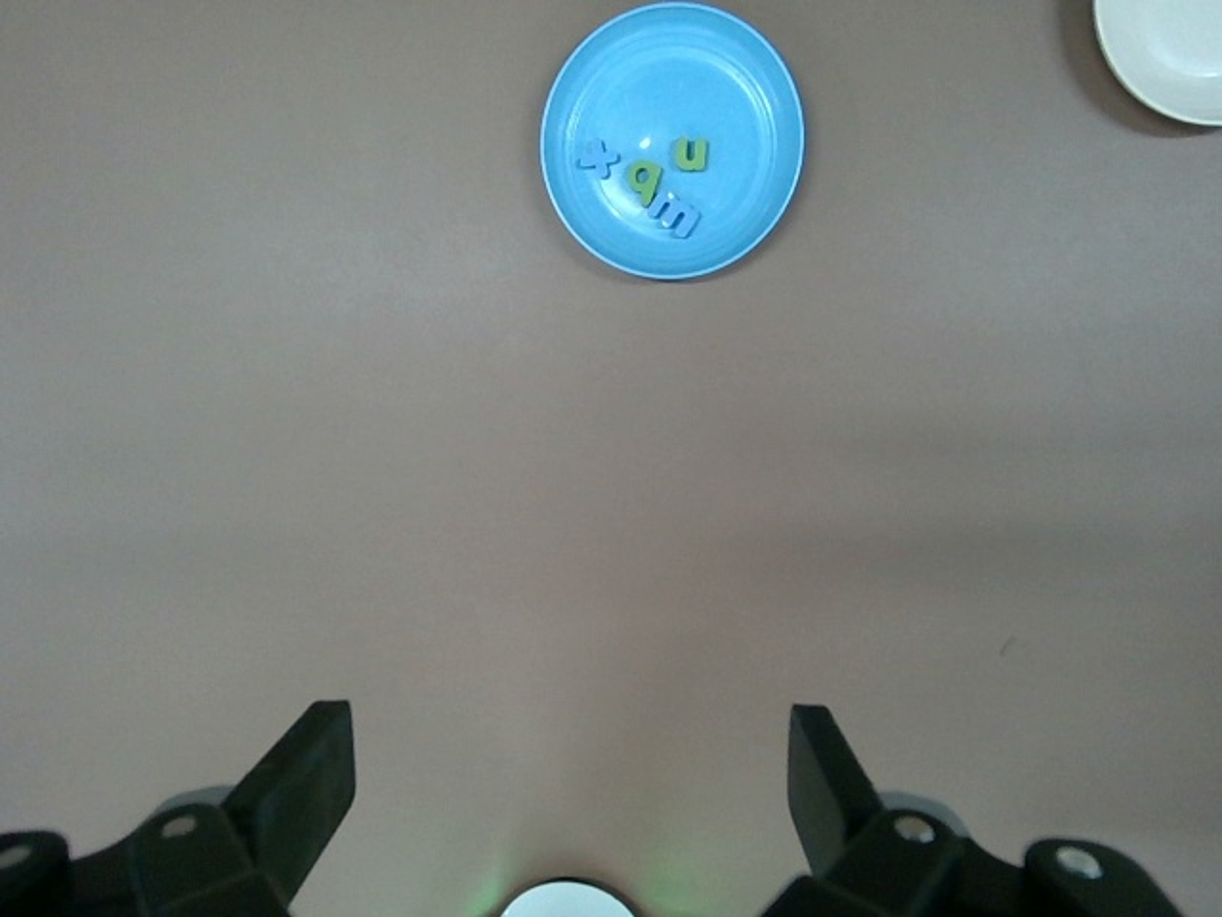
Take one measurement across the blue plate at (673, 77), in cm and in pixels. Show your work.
Actual span ≈ 20.0 cm
Edge pixels: (541, 140), (802, 140)
Span in pixels = 802 − 541 = 261 px
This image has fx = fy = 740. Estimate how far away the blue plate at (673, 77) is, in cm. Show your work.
Distance from the camera = focal length × actual span / span in pixels = 740 × 20.0 / 261 = 56.7 cm
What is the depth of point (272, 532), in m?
0.665
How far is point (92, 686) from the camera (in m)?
0.705
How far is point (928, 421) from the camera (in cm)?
60.8
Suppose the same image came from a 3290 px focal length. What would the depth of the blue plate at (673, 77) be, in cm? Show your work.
Distance from the camera = focal length × actual span / span in pixels = 3290 × 20.0 / 261 = 252.1 cm
